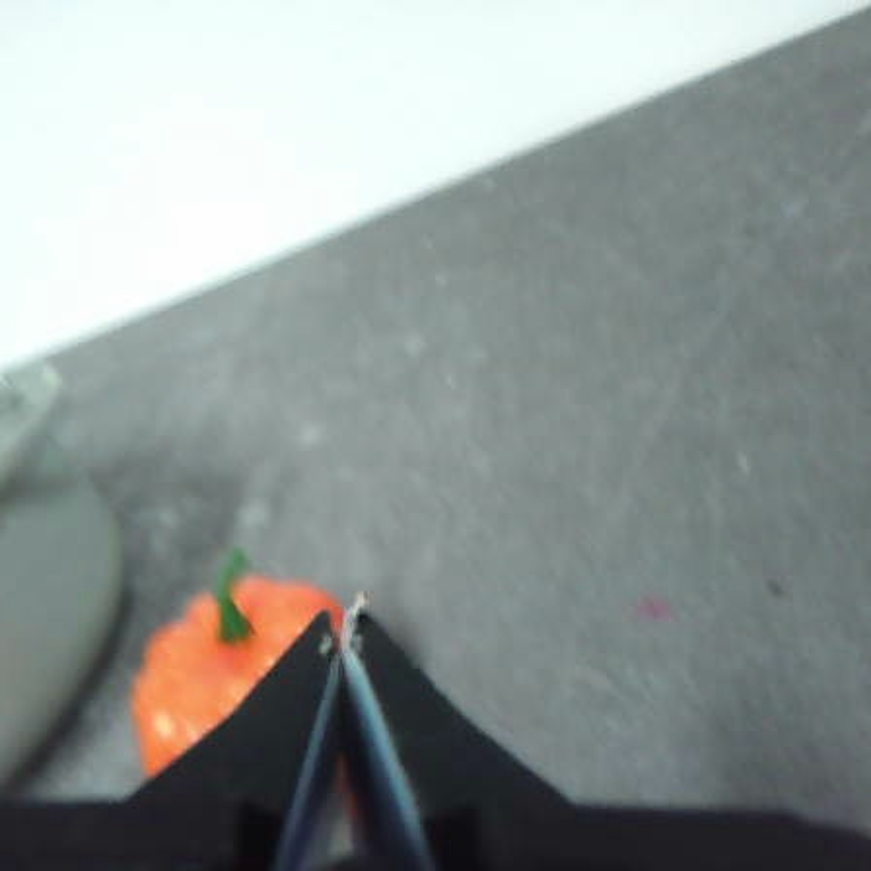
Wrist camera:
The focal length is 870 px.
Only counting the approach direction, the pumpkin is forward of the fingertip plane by 0.120 m.
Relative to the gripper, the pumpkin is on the left.
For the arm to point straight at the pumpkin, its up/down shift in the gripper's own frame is 0.090 m down.
